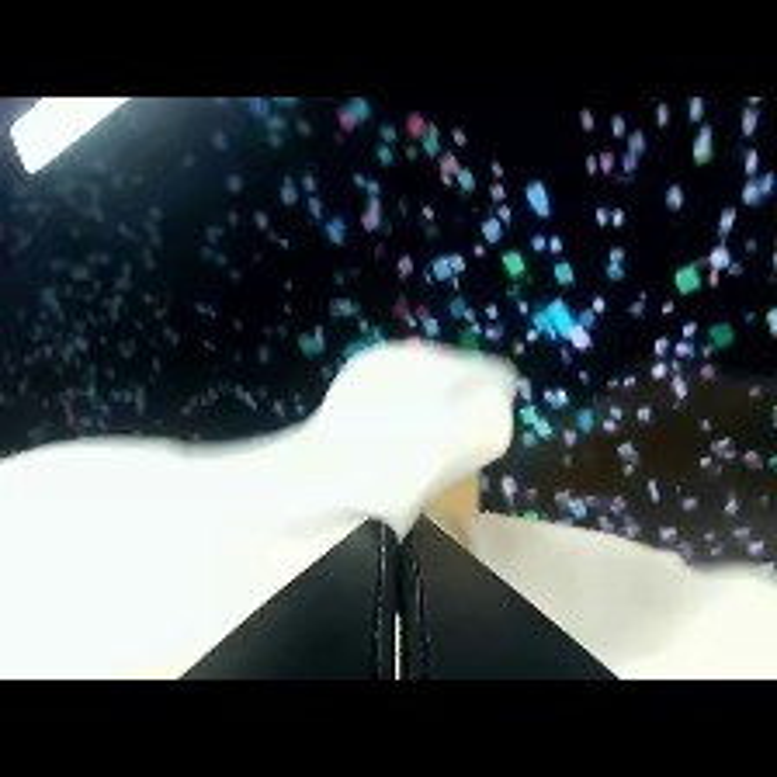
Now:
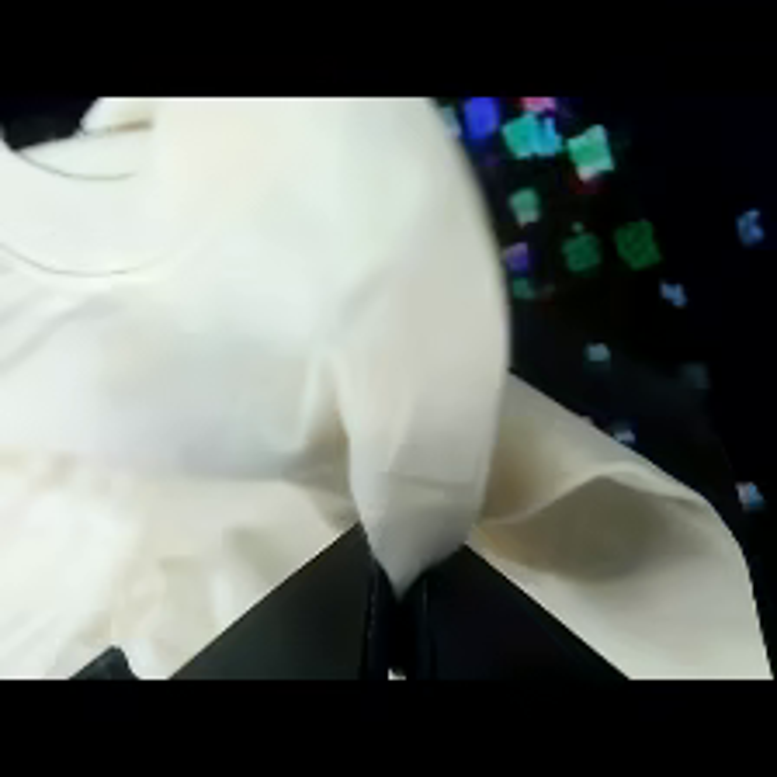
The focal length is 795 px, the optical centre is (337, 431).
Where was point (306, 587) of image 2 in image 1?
on the gripper
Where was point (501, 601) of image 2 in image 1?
on the gripper
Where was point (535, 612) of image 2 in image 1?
on the gripper
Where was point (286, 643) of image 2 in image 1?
on the gripper
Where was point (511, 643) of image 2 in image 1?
on the gripper
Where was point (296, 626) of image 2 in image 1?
on the gripper
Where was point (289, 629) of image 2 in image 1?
on the gripper
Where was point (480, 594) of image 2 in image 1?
on the gripper
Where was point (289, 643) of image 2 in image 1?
on the gripper
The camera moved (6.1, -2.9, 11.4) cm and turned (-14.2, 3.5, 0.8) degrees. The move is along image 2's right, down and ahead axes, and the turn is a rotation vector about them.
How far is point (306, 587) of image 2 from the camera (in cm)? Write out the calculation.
Same point in image 1: it moves with the camera, so can't triangulate
Estimated depth ≈ 12.8 cm
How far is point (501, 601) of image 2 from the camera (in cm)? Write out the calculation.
Same point in image 1: it moves with the camera, so can't triangulate
Estimated depth ≈ 12.3 cm
